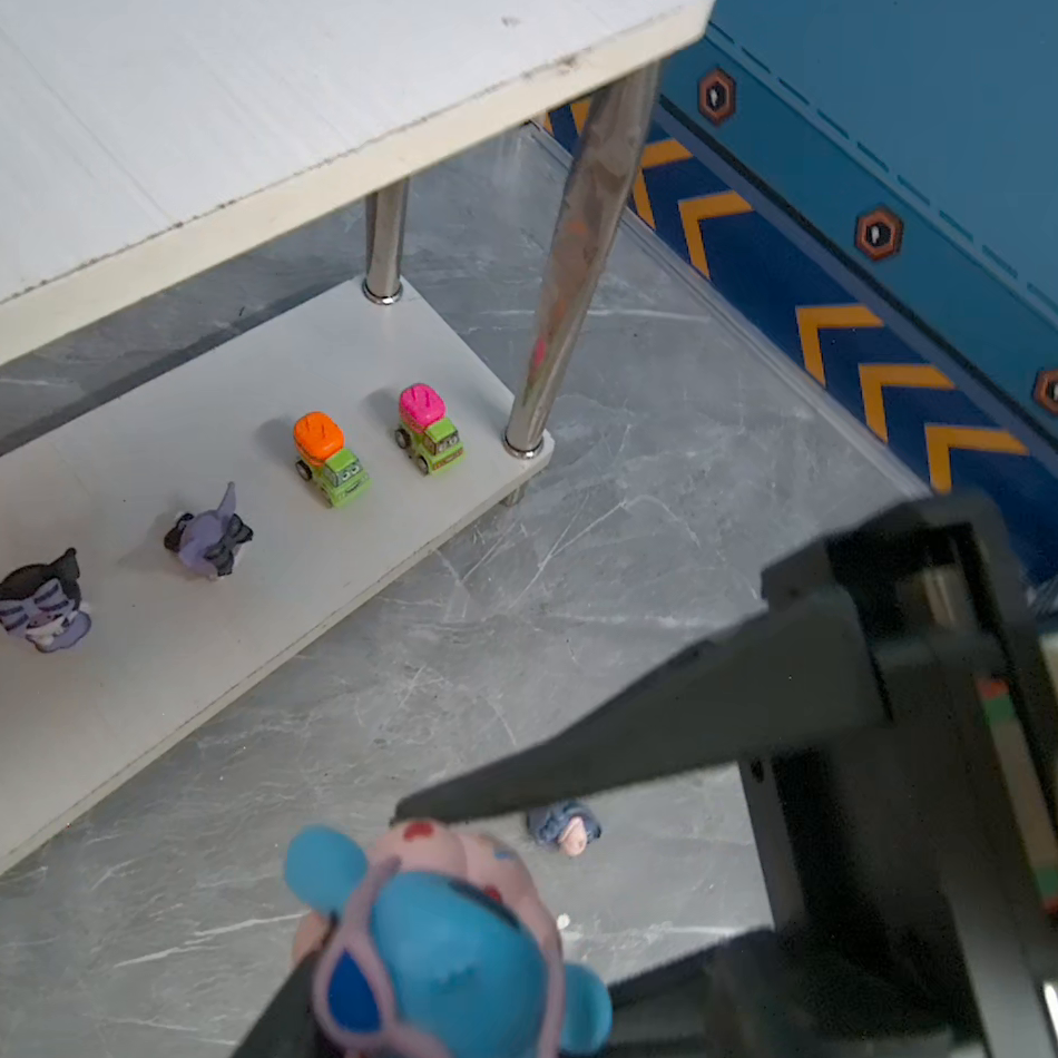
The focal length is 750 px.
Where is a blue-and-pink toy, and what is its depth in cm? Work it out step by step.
Pixel: (447, 996)
Endpoints: (318, 1020), (556, 925)
Apparent size = sqrt((556 - 318)^2 + (1020 - 925)^2) = 256 px
Physical size ≈ 3.2 cm
Depth = focal length * physical size / apparent size = 750 * 3.2 / 256 = 9.4 cm
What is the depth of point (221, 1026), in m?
0.41
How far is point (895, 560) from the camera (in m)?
0.13
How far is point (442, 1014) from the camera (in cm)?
8.5
